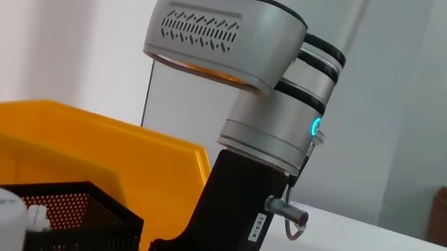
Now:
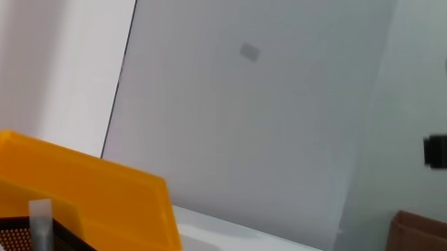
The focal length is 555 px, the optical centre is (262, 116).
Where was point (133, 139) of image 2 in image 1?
[171, 110]
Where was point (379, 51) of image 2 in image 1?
[427, 14]
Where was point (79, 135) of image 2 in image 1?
[118, 107]
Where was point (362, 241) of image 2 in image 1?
[403, 217]
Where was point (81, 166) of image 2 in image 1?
[121, 133]
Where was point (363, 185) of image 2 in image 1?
[404, 160]
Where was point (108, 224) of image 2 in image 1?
[149, 193]
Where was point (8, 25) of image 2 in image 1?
out of view
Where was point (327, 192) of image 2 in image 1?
[371, 162]
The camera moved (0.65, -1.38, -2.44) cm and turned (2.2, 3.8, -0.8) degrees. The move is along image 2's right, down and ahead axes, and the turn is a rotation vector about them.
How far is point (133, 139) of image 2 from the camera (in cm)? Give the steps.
In image 1: (171, 110)
Lens distortion: small
Corrected for the turn = (171, 110) rotated by (-2.2, -3.8, 0.8) degrees = (133, 130)
Shift in y = 130 - 139 = -9 px, too small to triangulate
Estimated depth ≈ 91.5 cm
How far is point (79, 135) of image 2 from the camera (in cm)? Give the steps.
In image 1: (118, 107)
Lens distortion: small
Corrected for the turn = (118, 107) rotated by (-2.2, -3.8, 0.8) degrees = (78, 126)
Shift in y = 126 - 135 = -9 px, too small to triangulate
Estimated depth ≈ 83.8 cm
